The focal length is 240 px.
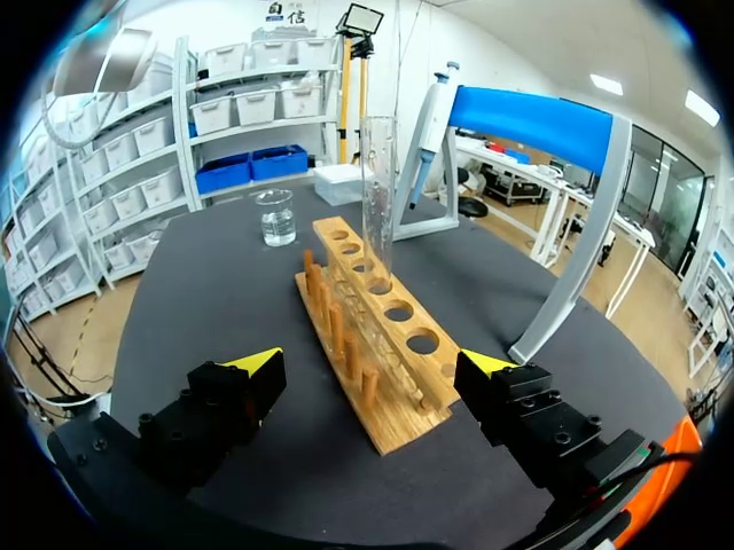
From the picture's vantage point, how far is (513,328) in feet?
0.849

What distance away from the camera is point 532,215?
265.6 cm

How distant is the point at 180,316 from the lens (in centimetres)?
25.2

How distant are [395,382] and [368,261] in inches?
4.32

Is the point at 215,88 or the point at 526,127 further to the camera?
the point at 215,88

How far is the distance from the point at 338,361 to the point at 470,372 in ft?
0.488

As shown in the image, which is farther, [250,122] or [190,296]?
[250,122]

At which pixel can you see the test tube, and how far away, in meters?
(379, 195), 0.139 meters

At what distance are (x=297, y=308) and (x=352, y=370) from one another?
128 mm

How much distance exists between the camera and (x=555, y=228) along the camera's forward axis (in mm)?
1354

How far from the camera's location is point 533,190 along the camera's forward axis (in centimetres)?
287.8

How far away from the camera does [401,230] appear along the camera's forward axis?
1.377 ft

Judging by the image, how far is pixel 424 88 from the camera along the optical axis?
7.059ft

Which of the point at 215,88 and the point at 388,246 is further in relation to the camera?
the point at 215,88

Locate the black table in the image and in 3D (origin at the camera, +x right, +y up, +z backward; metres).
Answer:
(217, 288), at (-0.228, -0.030, -0.304)

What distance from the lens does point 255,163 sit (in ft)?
4.660

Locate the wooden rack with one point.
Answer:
(405, 403)

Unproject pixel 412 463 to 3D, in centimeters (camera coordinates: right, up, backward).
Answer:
(3.2, -15.7, -14.5)

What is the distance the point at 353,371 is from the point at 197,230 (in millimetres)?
499

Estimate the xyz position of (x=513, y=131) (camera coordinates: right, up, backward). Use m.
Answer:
(0.157, 0.151, -0.203)
